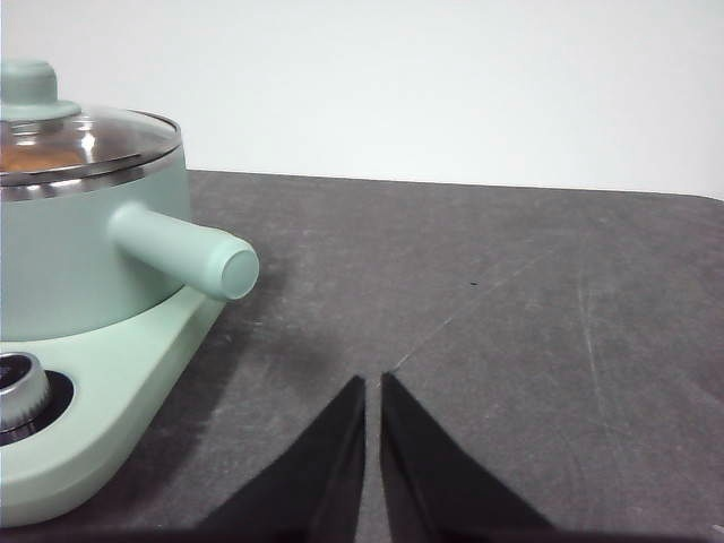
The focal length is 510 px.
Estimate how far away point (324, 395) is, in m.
0.327
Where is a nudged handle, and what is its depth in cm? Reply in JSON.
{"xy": [207, 259], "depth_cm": 23.3}
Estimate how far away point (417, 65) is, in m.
0.640
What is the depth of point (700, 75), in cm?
61.4
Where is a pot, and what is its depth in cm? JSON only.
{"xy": [102, 242], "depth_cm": 27.0}
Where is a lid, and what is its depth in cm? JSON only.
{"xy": [53, 140], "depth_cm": 27.3}
